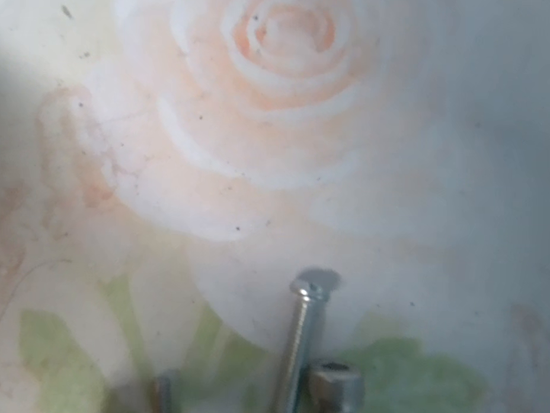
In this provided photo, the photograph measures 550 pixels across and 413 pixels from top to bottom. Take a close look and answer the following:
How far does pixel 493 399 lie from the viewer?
0.12m

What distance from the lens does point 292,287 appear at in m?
0.11

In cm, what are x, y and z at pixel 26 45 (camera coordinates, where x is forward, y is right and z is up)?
(9.9, -6.9, 4.2)

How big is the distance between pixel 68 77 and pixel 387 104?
0.09 m

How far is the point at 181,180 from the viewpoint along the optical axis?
0.11 meters

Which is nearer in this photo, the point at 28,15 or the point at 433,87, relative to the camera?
the point at 28,15

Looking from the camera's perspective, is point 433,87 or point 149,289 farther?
point 433,87

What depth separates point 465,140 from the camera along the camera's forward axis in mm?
125

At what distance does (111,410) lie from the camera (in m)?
0.10

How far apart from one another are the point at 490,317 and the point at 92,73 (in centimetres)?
12.3

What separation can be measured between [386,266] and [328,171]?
1.09 inches

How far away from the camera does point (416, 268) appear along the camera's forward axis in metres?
0.12

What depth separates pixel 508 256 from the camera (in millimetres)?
124

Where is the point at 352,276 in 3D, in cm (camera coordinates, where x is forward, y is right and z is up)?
(11.4, 1.9, -1.7)

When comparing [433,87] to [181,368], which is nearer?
[181,368]

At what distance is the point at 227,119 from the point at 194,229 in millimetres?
30

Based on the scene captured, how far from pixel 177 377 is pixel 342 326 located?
0.04 meters

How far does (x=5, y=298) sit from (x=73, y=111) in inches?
1.99

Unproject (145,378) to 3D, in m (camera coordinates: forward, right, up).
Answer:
(0.099, -0.034, -0.042)

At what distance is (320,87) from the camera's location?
11.7cm

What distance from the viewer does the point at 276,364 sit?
0.350 ft
